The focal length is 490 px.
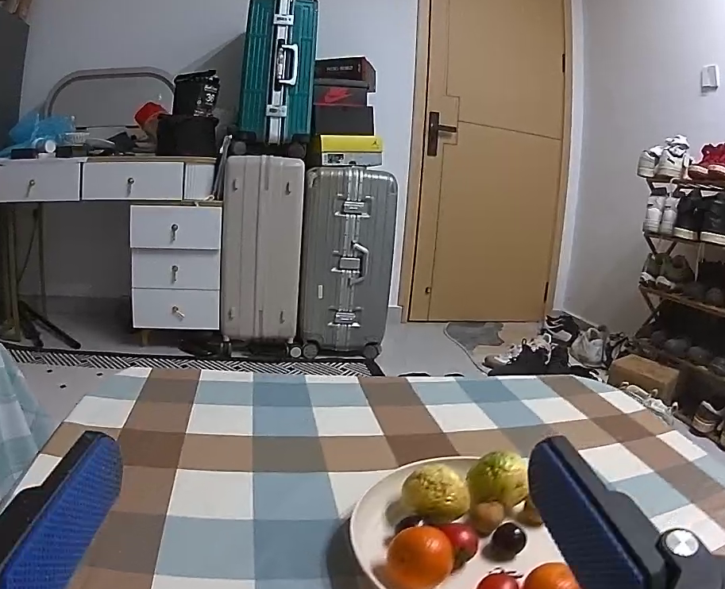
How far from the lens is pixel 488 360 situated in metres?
1.929

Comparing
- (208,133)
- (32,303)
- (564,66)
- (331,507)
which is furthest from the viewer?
(564,66)

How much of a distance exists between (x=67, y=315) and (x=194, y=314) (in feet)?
2.424

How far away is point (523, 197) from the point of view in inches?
98.64

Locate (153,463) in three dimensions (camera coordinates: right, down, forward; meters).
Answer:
(-0.178, 0.147, 0.376)

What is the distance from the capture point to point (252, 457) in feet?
1.353

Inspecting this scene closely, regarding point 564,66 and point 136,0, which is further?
point 564,66

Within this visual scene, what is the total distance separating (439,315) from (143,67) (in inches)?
75.69

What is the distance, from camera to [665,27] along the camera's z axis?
173.0cm

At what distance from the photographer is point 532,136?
243.6cm

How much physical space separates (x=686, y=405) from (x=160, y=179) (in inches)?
82.44

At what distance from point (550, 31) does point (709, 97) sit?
1075mm

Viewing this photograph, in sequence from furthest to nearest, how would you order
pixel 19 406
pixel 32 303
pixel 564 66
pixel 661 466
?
pixel 564 66
pixel 32 303
pixel 19 406
pixel 661 466

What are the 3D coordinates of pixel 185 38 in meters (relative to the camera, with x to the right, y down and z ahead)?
(-0.794, -1.184, 1.920)

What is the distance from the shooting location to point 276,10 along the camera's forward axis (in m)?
1.605

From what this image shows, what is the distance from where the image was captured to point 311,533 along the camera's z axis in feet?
1.060

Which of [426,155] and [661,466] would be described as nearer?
[661,466]

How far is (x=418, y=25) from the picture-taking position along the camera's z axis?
2.161 metres

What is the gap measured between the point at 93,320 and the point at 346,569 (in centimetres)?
204.1

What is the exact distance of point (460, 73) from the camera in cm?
227.0

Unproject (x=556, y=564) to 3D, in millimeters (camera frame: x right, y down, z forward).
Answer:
(123, 166, 251)

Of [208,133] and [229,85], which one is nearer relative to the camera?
[208,133]

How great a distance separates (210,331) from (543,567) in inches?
68.51
